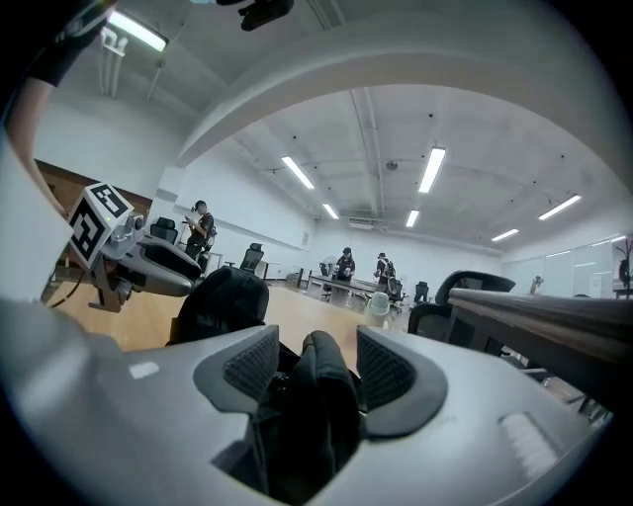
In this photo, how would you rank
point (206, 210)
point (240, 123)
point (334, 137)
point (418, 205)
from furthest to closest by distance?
point (418, 205) > point (334, 137) > point (206, 210) > point (240, 123)

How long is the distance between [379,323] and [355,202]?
540.9cm

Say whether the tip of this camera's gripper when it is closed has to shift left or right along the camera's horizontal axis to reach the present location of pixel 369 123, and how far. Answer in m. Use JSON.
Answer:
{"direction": "right", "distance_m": 0.959}

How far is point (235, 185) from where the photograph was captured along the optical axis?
339.9 centimetres

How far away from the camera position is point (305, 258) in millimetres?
6693

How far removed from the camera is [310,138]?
2.763 m

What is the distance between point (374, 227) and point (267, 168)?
175.83 inches

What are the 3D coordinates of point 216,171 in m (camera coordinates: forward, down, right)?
(2.838, -1.878, -2.339)

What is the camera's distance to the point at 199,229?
2.191 meters

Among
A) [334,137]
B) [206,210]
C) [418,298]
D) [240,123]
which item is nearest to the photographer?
[240,123]

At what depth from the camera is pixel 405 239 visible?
5544mm

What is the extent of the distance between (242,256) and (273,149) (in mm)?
3056

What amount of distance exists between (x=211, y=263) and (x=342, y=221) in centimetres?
508.5

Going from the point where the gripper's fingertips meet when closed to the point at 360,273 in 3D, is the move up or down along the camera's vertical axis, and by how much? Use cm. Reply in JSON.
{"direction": "down", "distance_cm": 81.0}

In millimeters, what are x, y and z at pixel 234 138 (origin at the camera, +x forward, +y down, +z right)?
(2712, -2628, -1897)

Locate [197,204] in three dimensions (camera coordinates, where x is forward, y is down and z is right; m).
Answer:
(2.177, -0.858, -2.126)

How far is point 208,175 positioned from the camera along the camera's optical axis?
2706mm

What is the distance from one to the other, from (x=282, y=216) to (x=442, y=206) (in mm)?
5589

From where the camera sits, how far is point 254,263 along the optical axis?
3.300m

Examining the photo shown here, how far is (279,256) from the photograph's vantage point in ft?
18.266

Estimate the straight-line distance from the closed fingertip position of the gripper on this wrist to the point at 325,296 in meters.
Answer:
4.229

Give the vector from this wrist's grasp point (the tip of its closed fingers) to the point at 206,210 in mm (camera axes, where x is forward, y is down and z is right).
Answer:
(2210, -807, -2012)

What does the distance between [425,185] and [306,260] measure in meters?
5.300

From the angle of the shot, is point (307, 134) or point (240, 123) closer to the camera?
point (240, 123)

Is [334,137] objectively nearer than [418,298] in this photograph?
Yes

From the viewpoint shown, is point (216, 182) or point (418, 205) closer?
point (216, 182)

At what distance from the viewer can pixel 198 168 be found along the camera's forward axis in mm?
2460
